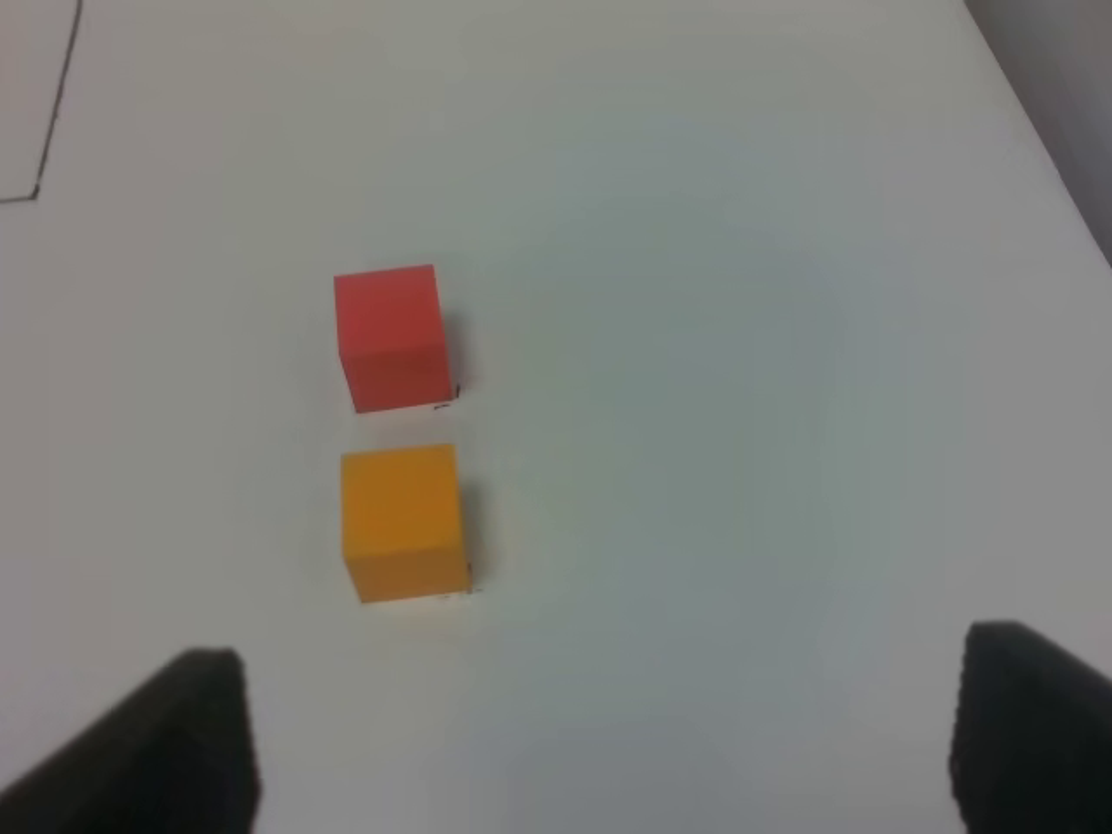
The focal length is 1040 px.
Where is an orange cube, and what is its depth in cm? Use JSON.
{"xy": [403, 520], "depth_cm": 35.4}
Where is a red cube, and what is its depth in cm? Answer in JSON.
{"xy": [388, 311], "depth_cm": 40.3}
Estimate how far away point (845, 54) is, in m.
0.548
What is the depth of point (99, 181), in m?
0.505
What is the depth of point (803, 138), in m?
0.513
